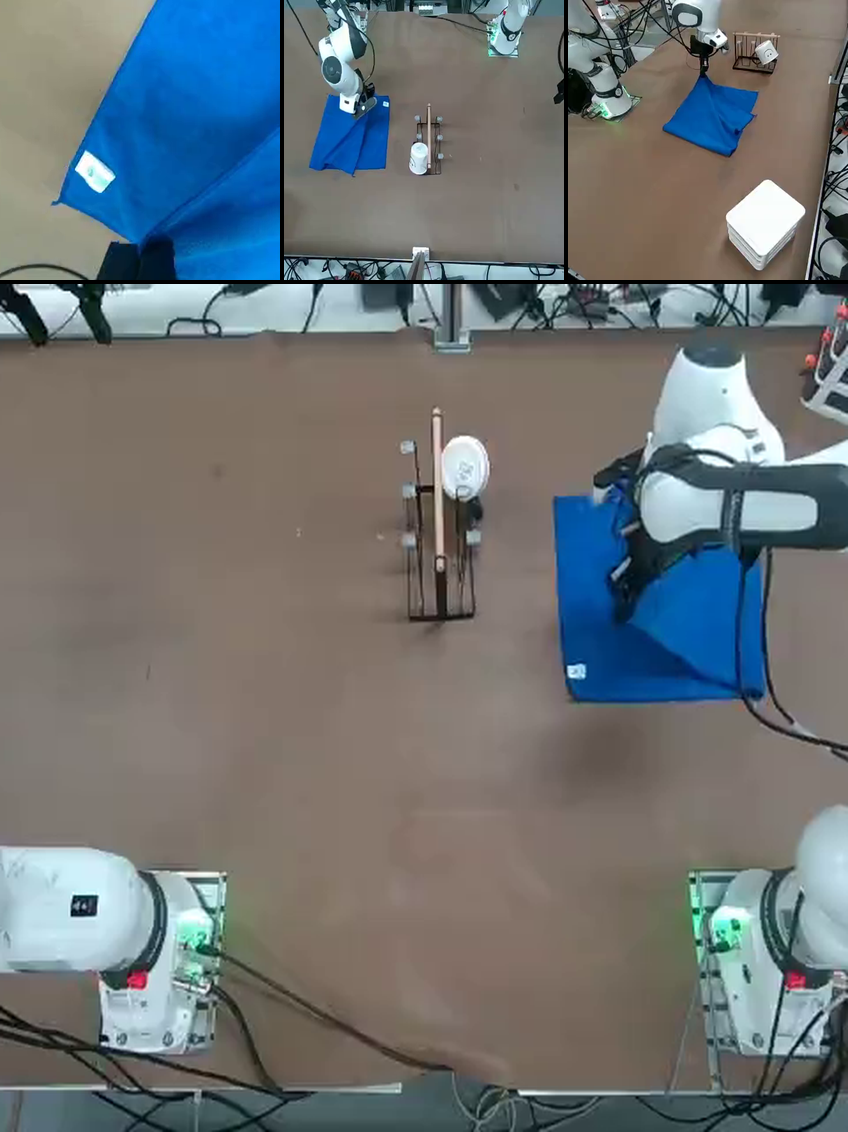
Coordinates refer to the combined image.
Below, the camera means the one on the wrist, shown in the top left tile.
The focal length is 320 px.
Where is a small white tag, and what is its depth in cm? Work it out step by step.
Pixel: (94, 173)
Endpoints: (80, 160), (108, 185)
Apparent size = √((108 − 80)² + (185 − 160)²) = 38 px
Physical size ≈ 3.3 cm
Distance = focal length × physical size ÷ apparent size = 320 × 3.3 ÷ 38 = 27.8 cm
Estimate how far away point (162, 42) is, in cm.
23.8
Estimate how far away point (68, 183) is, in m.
0.288
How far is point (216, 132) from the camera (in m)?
0.253
